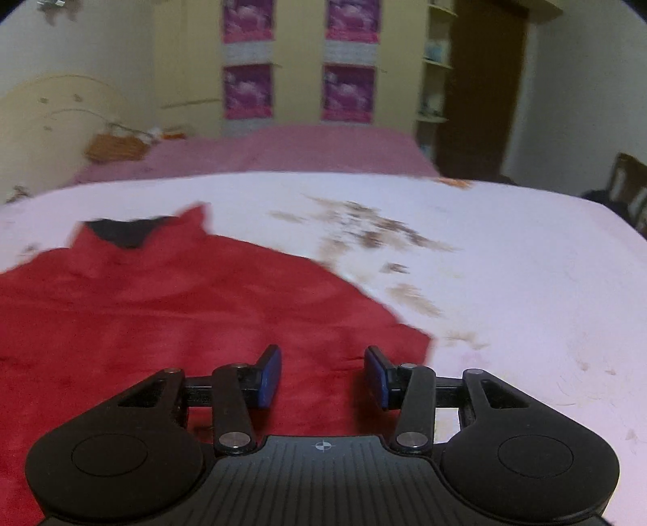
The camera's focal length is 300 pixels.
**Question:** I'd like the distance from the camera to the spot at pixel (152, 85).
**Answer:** Approx. 1630 mm.

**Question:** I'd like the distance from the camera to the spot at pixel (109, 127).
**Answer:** Approx. 1272 mm.

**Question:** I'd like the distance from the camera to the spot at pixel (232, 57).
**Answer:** Approx. 1638 mm.

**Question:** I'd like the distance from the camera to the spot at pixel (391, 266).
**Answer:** Approx. 283 mm.

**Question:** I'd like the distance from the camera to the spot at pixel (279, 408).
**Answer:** Approx. 152 mm.

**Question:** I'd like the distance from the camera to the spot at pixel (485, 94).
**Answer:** Approx. 2098 mm.

